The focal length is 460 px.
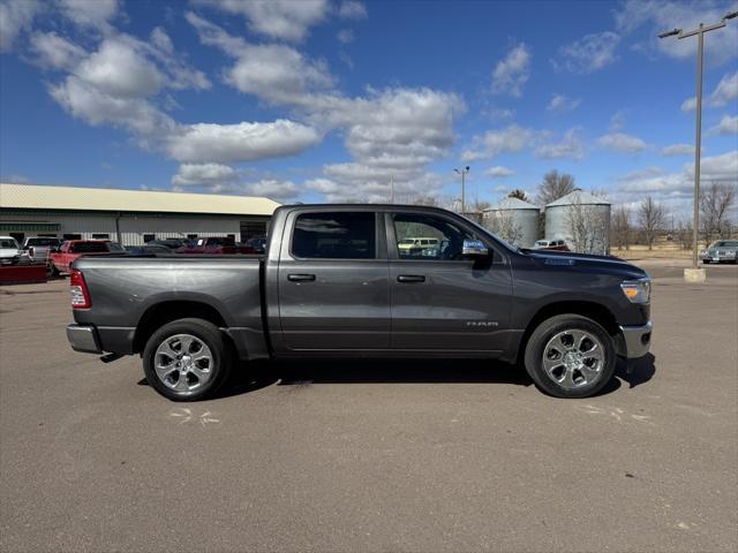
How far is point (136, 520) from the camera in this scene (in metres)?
2.73

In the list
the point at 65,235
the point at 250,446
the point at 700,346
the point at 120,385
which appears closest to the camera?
the point at 250,446

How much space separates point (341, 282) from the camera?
4.53 metres

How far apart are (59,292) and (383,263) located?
48.4 ft

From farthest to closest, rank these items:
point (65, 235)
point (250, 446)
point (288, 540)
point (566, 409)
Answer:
point (65, 235) > point (566, 409) > point (250, 446) > point (288, 540)

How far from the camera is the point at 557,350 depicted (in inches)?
181

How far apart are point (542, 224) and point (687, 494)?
54.3 meters

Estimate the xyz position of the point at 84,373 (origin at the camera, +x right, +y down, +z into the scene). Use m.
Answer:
(-3.47, 1.19, 5.63)

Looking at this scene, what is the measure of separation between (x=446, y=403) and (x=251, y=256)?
246cm

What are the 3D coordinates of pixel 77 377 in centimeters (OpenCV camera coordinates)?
(-346, 120, 549)

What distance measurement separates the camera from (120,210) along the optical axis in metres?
44.0

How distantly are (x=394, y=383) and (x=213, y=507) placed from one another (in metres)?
2.62

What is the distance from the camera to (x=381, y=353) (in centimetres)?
468

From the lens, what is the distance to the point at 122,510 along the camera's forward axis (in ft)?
9.25

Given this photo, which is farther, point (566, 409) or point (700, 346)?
point (700, 346)

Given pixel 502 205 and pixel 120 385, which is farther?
pixel 502 205

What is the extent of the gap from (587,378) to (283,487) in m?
3.19

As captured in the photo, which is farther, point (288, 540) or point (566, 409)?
point (566, 409)

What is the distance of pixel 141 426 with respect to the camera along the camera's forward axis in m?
4.03

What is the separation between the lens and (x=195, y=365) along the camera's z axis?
4637 mm

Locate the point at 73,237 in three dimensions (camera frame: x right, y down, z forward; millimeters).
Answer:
(-26475, -3458, 41312)

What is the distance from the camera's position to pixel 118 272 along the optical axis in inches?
179

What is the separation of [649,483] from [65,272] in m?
23.9
